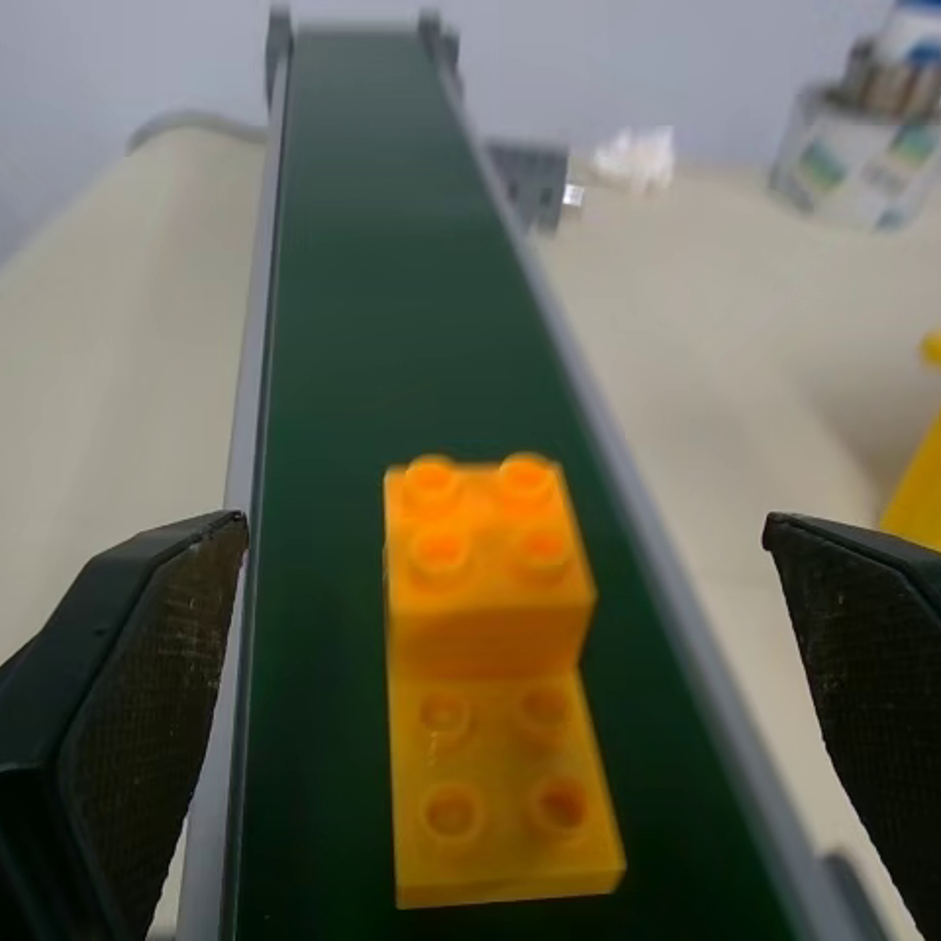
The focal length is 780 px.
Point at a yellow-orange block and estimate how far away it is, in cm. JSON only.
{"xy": [496, 667], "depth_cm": 11.5}
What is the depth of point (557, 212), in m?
0.444
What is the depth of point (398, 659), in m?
0.114
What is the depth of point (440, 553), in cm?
11.3
